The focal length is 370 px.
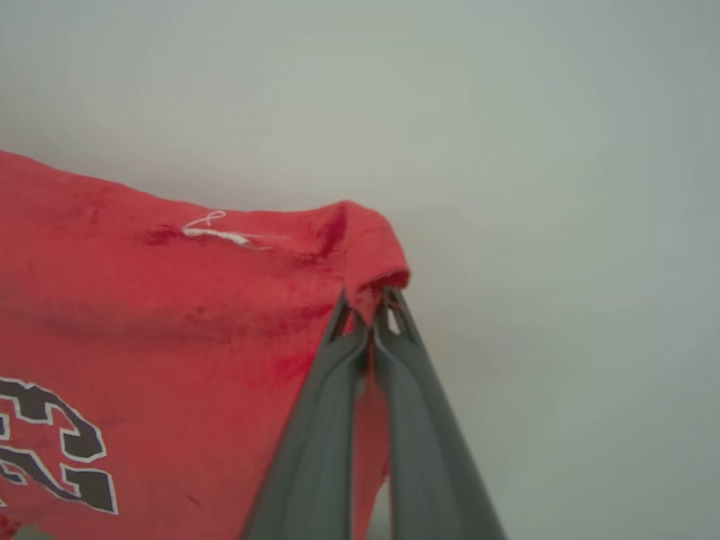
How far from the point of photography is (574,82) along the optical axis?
181 millimetres

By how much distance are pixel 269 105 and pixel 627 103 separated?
183 mm

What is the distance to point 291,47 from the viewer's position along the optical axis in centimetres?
18.7

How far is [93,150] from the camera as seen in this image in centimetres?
24.4

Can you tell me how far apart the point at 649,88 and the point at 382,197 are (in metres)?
0.144

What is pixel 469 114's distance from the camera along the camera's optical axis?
0.602 feet

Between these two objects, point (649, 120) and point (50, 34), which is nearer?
point (649, 120)

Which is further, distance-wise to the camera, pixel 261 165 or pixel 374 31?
pixel 261 165

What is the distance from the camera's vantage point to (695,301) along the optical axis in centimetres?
21.5

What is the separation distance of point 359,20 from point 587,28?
0.375ft

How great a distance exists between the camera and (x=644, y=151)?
17.1 centimetres

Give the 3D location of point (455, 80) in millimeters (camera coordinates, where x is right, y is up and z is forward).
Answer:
(48, 96, 183)

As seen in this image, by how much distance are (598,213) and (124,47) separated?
0.288 meters

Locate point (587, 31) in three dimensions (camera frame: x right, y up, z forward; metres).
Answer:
(0.114, 0.120, 0.176)

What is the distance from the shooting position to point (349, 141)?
0.654ft

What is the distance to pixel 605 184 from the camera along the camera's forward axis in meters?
0.181

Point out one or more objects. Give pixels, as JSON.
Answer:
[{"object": "garment", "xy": [114, 301]}]
